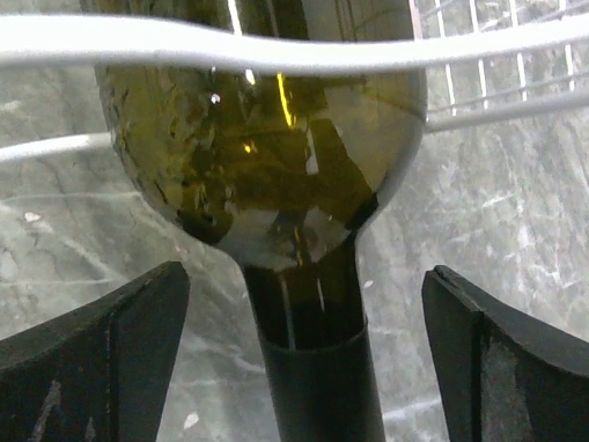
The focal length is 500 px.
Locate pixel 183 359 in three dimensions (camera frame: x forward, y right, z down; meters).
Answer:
(0.162, -0.035, 0.044)

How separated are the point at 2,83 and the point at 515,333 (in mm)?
143

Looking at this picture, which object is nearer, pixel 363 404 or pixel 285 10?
pixel 285 10

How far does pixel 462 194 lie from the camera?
19.6cm

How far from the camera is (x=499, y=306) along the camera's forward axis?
0.342 feet

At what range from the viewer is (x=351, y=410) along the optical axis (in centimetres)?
11.9

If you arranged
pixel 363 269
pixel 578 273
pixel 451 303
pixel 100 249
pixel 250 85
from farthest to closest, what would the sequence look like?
pixel 578 273, pixel 363 269, pixel 100 249, pixel 451 303, pixel 250 85

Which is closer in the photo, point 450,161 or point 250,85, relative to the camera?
point 250,85

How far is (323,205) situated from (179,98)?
0.032 meters

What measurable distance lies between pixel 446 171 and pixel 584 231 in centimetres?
8.2

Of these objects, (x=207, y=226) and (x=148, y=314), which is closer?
(x=207, y=226)

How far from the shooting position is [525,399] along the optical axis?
74 millimetres

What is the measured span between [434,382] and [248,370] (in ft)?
0.252

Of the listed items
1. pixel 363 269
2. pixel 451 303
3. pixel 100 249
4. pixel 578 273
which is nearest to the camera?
pixel 451 303

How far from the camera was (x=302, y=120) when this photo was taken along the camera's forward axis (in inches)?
3.49

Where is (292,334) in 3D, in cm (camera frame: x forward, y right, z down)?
(11.4, 0.0, 2.6)

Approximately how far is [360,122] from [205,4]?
0.114 feet

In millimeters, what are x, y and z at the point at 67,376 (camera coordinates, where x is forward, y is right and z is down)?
(84, -37, 25)

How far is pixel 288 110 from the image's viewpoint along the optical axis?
0.288ft

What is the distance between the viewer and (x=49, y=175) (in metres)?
0.146

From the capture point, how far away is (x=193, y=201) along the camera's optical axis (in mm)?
97

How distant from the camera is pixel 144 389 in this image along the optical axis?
0.117 m
